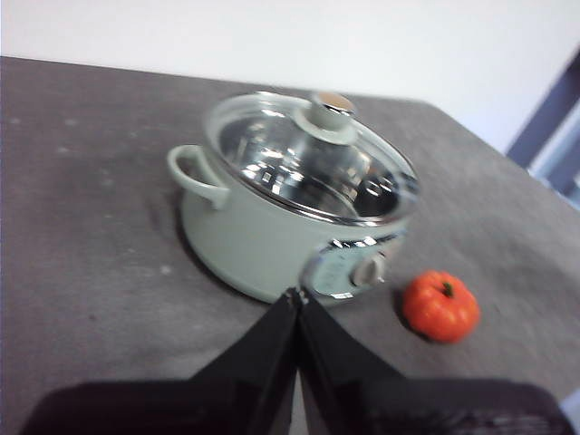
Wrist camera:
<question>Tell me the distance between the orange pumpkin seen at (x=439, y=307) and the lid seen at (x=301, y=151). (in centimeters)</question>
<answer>22.7</answer>
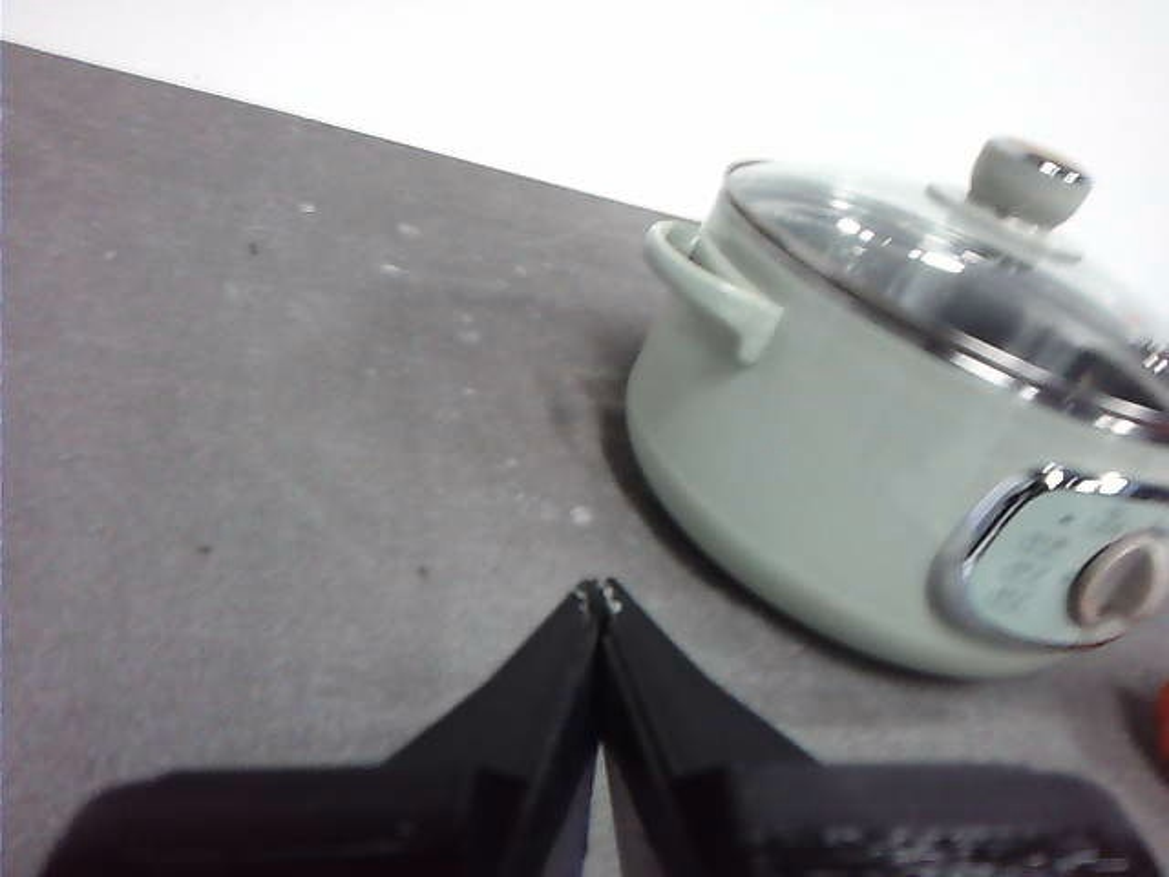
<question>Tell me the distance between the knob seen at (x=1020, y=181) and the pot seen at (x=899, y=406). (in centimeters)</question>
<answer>12.5</answer>
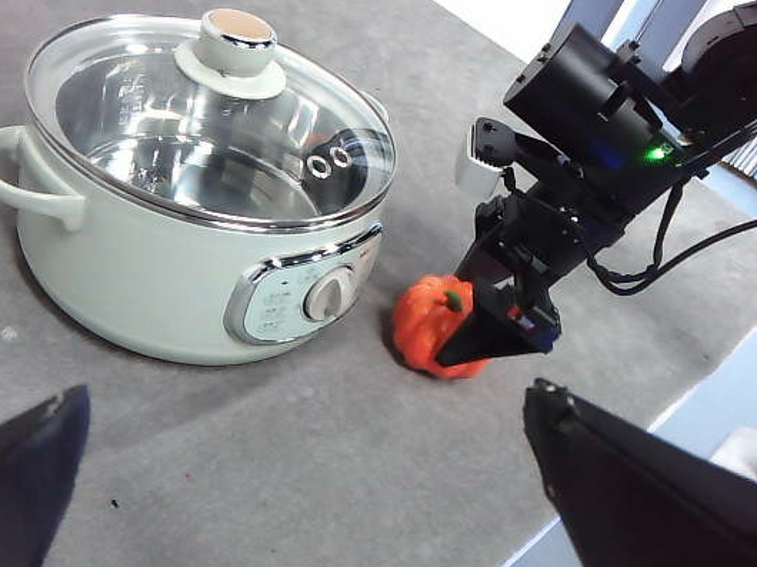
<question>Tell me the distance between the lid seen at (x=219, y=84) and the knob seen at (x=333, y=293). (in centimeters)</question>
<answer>14.3</answer>
